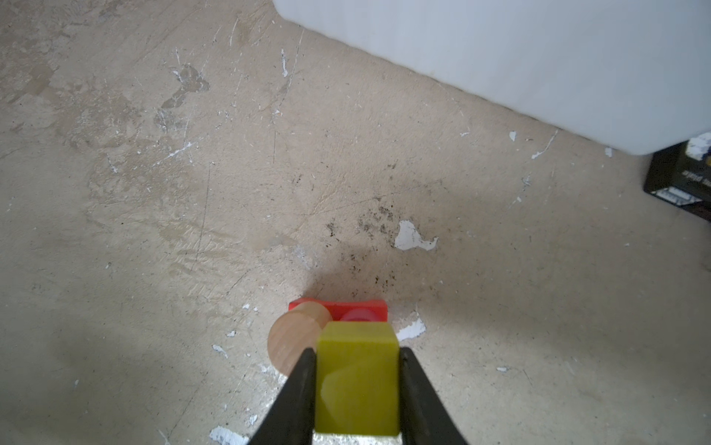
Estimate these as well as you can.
Straight-line distance, gripper fingertips to the yellow block at [356, 388]?
Answer: 1.2 cm
